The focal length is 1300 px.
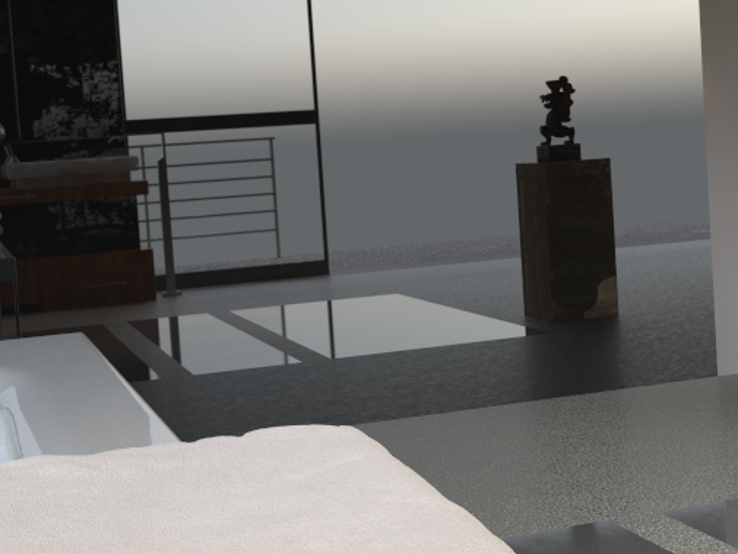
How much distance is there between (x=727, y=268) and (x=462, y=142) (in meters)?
1.01

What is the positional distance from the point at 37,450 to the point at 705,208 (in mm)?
3087

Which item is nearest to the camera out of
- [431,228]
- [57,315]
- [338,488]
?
[338,488]

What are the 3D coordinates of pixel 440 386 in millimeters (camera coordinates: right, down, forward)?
(215, 329, 3914)

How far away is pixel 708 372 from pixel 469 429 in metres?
0.97

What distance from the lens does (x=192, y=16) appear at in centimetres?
360

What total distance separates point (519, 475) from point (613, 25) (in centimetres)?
158

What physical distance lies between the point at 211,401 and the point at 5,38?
115cm

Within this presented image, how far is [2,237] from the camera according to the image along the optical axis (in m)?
3.48

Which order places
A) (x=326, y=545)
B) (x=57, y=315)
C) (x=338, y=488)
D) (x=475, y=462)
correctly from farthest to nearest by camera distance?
(x=57, y=315) → (x=475, y=462) → (x=338, y=488) → (x=326, y=545)

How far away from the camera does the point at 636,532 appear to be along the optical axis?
8.67 ft

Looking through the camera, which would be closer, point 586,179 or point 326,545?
point 326,545

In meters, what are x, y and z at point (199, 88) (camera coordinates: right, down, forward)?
(-0.48, -0.53, 3.62)

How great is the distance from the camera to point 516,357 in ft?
13.1

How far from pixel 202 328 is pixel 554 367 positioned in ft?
3.65

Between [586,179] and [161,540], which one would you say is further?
[586,179]

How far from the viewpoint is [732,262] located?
420cm

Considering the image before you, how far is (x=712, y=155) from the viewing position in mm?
4151

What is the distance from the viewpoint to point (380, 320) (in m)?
3.84

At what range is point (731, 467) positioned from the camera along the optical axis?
3.10 meters

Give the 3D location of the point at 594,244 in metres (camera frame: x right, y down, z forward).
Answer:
(0.70, -0.10, 4.04)

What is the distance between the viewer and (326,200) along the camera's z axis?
3759 mm

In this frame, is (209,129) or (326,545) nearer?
(326,545)
